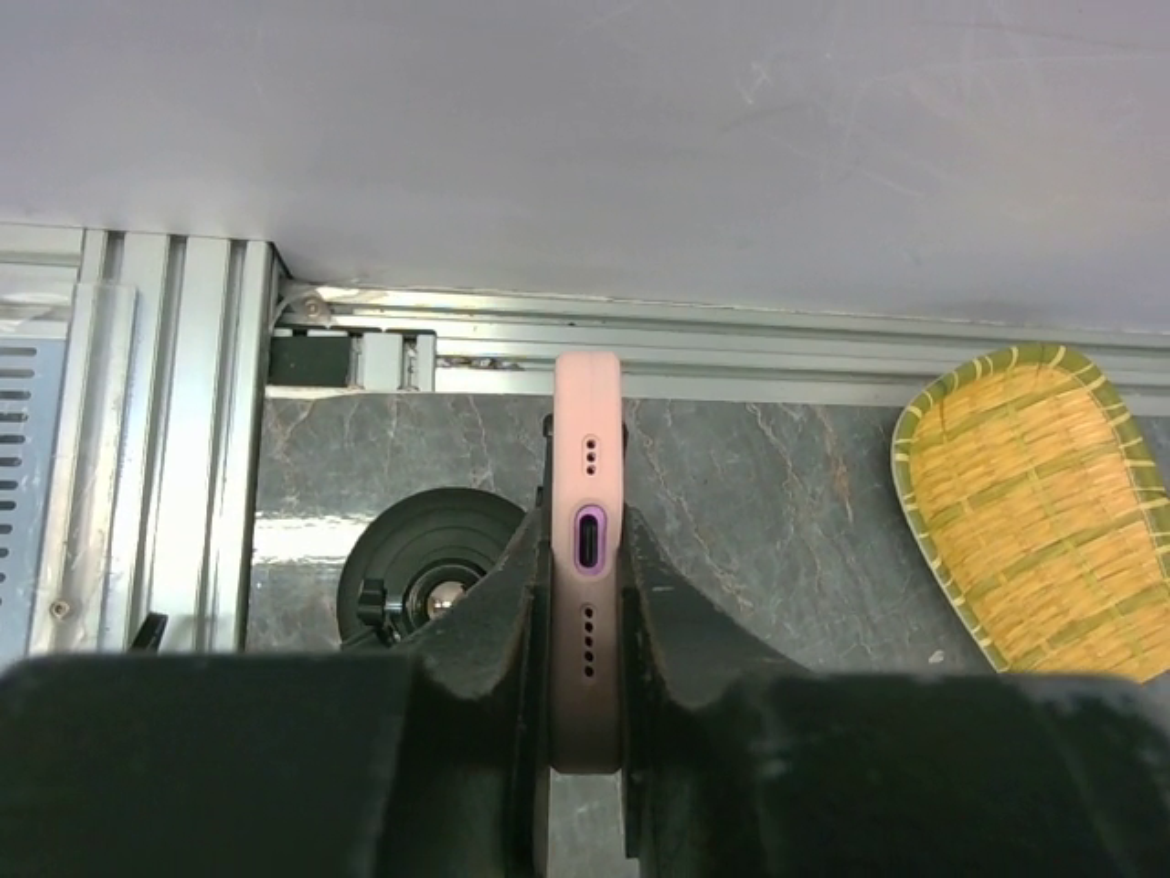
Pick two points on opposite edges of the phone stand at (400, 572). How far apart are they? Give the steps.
Real size ~ 9.9 cm
Endpoints: (339, 627), (493, 492)
Apparent size = sqrt((493 - 339)**2 + (627 - 492)**2) = 205 px
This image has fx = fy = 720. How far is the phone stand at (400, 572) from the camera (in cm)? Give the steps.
Depth = focal length * real size / apparent size = 720 * 9.9 / 205 = 34.8 cm
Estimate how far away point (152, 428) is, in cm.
35.3
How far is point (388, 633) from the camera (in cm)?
33.6
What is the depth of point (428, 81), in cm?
26.2
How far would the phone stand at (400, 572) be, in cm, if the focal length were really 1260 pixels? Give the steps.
Depth = focal length * real size / apparent size = 1260 * 9.9 / 205 = 60.8 cm
